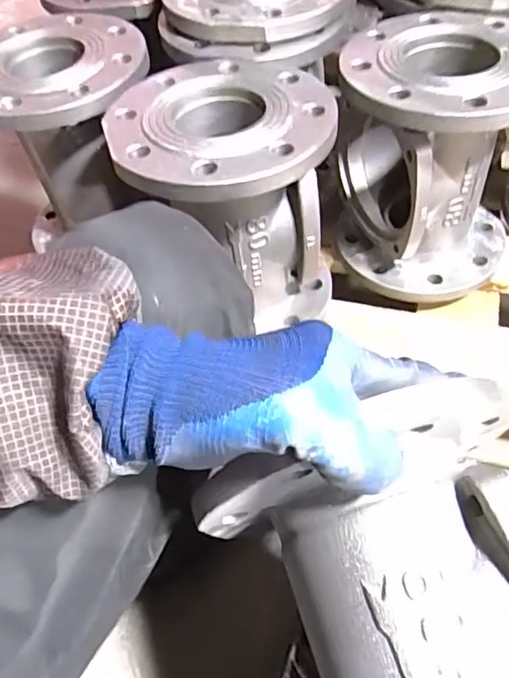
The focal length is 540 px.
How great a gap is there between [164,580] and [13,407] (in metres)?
0.47

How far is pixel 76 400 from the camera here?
200 millimetres

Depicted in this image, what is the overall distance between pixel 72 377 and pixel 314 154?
28.6 cm

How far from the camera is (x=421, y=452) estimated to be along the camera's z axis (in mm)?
271

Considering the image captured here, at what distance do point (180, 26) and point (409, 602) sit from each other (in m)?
0.53

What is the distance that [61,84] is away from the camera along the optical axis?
0.51 m

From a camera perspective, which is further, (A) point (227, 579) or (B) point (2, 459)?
(A) point (227, 579)

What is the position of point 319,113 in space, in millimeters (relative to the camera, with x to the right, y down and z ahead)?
(54, -183, 439)

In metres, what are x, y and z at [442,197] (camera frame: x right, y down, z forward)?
(0.182, -0.137, 0.516)

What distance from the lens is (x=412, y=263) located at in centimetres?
59.6

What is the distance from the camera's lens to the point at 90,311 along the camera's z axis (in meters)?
0.20

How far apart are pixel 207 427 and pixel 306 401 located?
1.59 inches

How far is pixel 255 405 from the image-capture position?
20.2 centimetres

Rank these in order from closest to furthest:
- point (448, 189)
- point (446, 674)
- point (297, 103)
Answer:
point (446, 674), point (297, 103), point (448, 189)

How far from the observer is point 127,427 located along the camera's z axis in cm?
21.7

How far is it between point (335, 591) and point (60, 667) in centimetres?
18.5

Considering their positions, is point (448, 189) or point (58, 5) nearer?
point (448, 189)

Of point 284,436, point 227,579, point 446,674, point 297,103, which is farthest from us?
point 227,579

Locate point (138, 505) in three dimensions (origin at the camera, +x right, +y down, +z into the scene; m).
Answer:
(-0.066, 0.095, 0.304)

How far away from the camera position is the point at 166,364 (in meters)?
0.22

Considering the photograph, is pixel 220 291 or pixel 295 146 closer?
pixel 220 291

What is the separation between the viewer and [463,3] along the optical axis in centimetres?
51.4

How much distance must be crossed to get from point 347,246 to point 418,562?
17.23 inches
